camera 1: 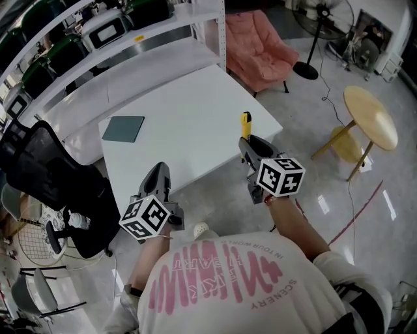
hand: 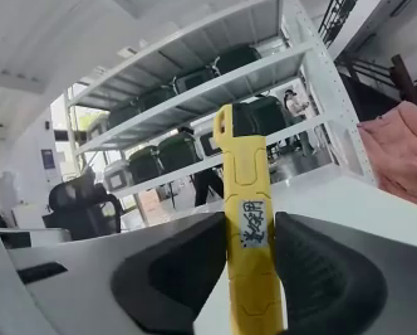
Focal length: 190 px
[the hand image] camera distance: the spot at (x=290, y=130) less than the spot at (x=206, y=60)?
yes
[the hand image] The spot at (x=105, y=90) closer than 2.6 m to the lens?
yes
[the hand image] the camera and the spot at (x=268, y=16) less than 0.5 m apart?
no
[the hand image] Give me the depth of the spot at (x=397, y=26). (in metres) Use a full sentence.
The distance between the lens and the spot at (x=397, y=26) is 2.40 m.
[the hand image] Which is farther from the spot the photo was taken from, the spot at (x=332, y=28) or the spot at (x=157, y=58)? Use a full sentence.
Of the spot at (x=332, y=28) and the spot at (x=157, y=58), the one sitting further away is the spot at (x=332, y=28).
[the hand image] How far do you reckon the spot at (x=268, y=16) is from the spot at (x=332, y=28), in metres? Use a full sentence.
As the crow flies, the spot at (x=268, y=16) to the spot at (x=332, y=28) is 5.46 m.
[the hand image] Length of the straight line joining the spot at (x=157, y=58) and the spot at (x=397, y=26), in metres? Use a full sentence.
Measured point to point, the spot at (x=157, y=58) and the spot at (x=397, y=26) are 5.74 m apart.
